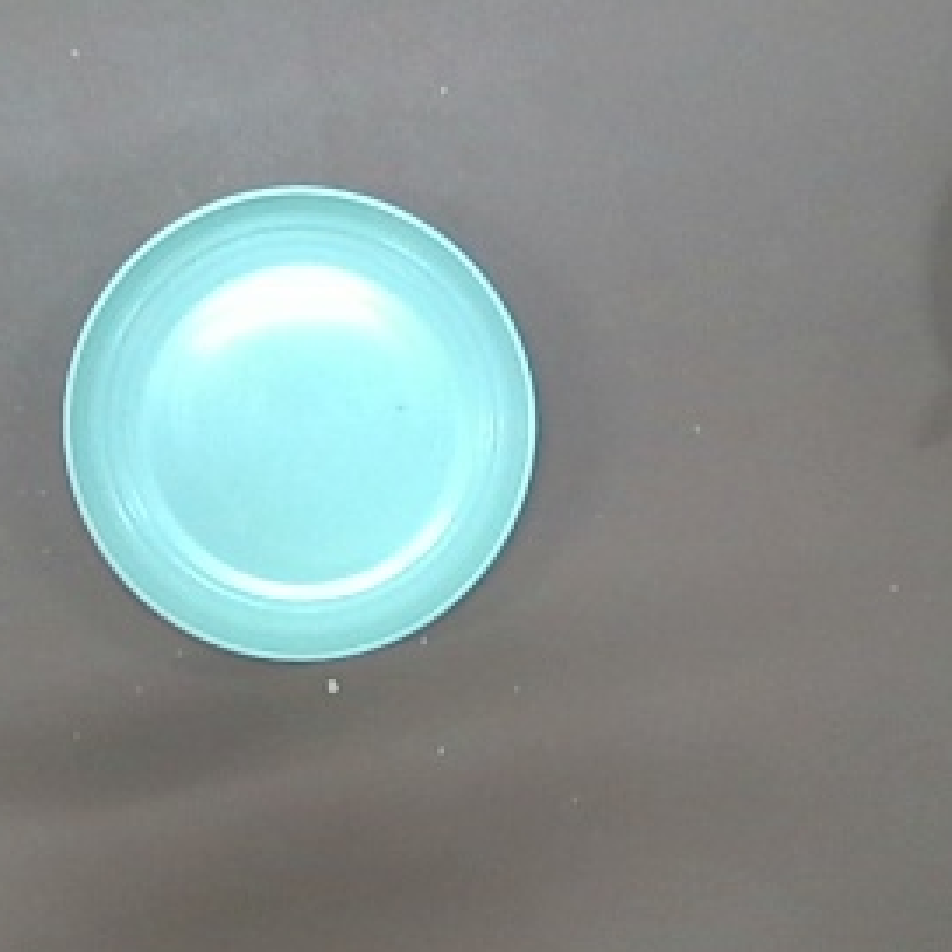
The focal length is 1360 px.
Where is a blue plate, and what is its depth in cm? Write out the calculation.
Position in the image: (302, 379)
Edge pixels: (64, 425), (533, 425)
Span in the image = 533 - 64 = 469 px
Real span ≈ 19.8 cm
Distance = focal length · real span / span in the image = 1360 · 19.8 / 469 = 57.4 cm
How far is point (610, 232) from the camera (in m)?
0.59
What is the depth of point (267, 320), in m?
0.58
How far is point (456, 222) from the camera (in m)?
0.58
